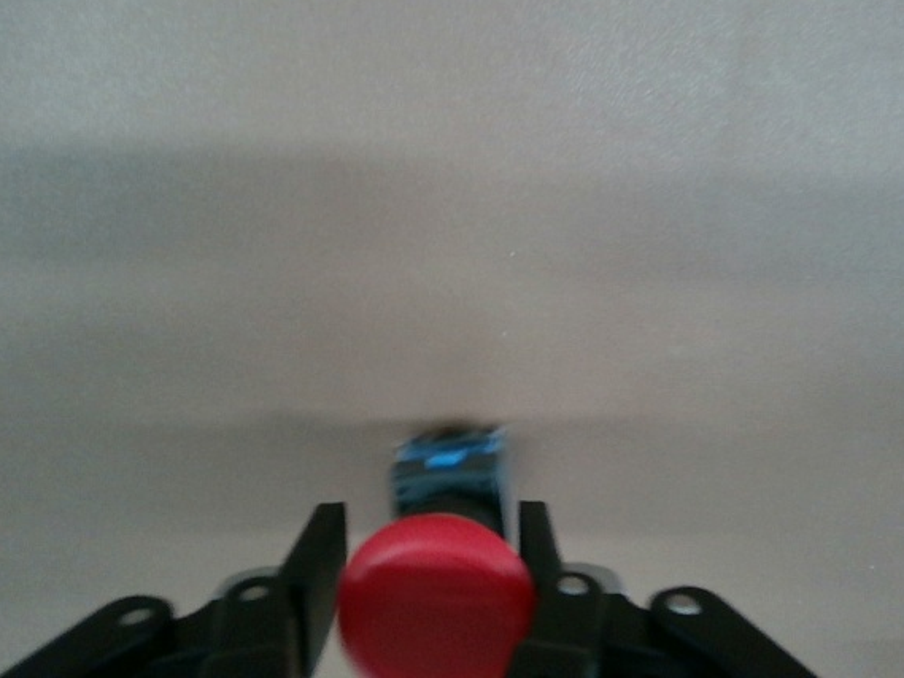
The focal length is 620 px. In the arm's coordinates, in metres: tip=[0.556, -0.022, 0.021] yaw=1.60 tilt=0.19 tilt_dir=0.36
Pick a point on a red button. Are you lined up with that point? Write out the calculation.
Red button: at (437, 597)
Where the gripper would land: (433, 536)
Gap right in the picture ~ 0.001 m
Gap up in the picture ~ 0.013 m, after correcting for the viewing angle (in raw pixels, the point is below the landing spot)
Picture right, in the arm's axes = (cos(yaw), sin(yaw)) = (cos(1.60), sin(1.60)) = (-0.029, 1.000)
Picture up, in the arm's axes = (-sin(yaw), cos(yaw)) = (-1.000, -0.029)
Move = gap right * picture right + gap up * picture up = 0.001 * (-0.029, 1.000) + 0.013 * (-1.000, -0.029) = (-0.013, 0.001) m
Target = tip + move = (0.556, -0.022) + (-0.013, 0.001) = (0.543, -0.021) m
Length of the move = sqrt((-0.013)**2 + 0.001**2) = 0.013 m
Lined up (within 0.02 m)? 0.013 < 0.02, so yes
